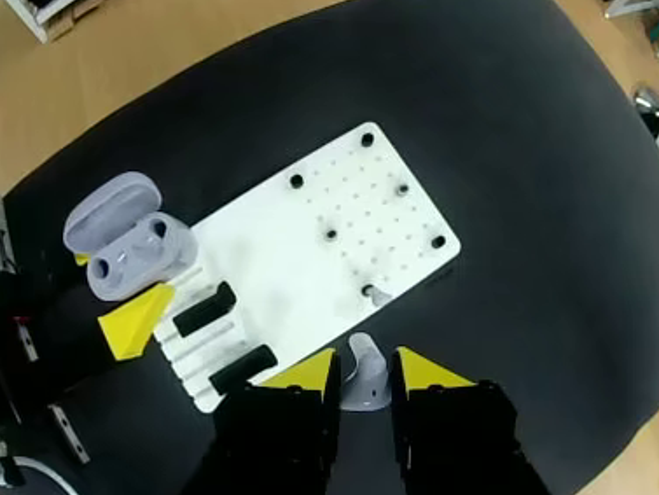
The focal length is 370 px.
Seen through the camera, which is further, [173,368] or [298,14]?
[298,14]

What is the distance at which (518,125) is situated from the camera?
1.201 ft

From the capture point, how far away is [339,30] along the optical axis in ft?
1.263

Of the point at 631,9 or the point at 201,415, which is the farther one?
the point at 631,9

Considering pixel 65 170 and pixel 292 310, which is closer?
pixel 292 310

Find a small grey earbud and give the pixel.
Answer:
[364,389]

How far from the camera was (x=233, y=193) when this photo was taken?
1.167 ft

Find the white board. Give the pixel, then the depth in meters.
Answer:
(338, 191), 0.349 meters

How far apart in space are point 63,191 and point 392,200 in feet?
1.259

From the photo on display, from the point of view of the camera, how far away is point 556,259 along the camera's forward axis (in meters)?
0.343

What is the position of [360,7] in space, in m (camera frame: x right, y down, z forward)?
(0.031, -0.297, 0.391)

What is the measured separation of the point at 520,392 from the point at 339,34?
17.60 inches

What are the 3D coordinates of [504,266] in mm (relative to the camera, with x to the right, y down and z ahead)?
(174, 21, 342)

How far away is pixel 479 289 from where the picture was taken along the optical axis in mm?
339

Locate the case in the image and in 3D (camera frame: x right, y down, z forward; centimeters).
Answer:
[128, 237], at (-8.4, -0.3, 13.9)

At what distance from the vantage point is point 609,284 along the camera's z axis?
337 millimetres

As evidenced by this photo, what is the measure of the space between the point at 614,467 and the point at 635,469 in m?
0.157

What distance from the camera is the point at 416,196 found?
0.347 metres

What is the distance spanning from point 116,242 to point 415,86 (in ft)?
1.132

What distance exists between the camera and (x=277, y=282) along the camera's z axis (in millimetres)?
336
